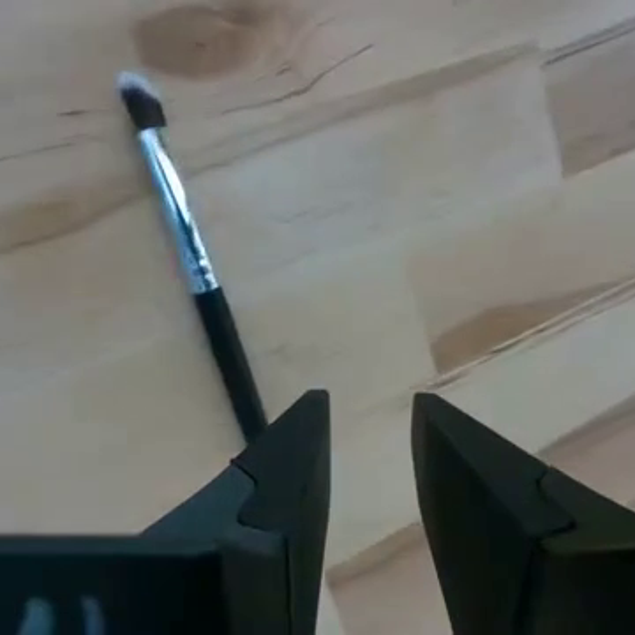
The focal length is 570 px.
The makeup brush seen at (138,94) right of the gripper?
nope
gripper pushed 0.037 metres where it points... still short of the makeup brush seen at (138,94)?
yep
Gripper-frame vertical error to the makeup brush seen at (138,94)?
up by 0.061 metres
